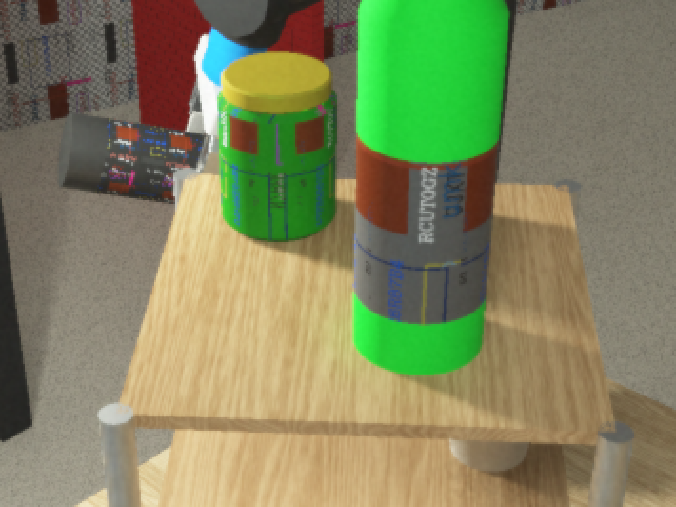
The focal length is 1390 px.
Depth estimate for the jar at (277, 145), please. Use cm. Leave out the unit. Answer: 100.3
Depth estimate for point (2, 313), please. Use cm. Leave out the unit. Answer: 282.0
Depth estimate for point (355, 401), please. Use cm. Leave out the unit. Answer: 88.0
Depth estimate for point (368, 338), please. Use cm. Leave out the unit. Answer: 90.9
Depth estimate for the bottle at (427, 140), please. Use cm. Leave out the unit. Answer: 81.8
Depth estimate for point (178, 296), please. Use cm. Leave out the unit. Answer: 98.4
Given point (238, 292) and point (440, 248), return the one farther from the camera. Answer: point (238, 292)
